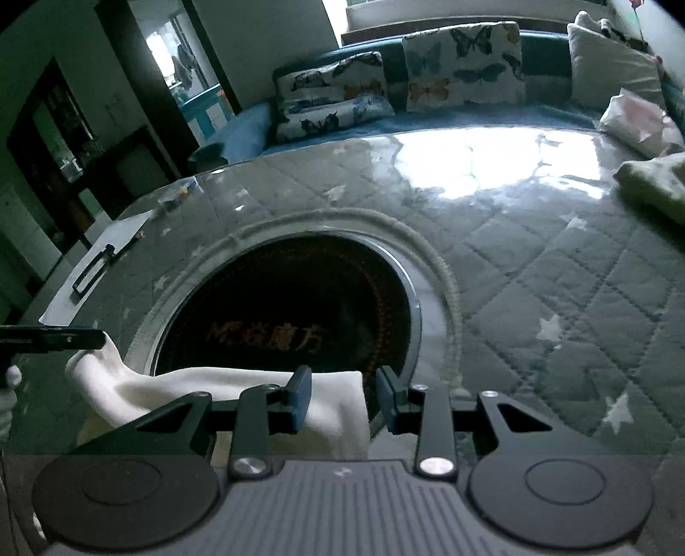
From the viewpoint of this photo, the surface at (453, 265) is 22.8 centimetres away.
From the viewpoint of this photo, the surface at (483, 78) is 114.0 centimetres away.
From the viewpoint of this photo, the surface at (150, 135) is 207.7 centimetres away.
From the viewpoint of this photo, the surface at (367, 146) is 40.6 centimetres away.
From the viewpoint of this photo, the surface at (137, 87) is 174.0 centimetres away.
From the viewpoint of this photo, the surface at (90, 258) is 51.4 centimetres away.
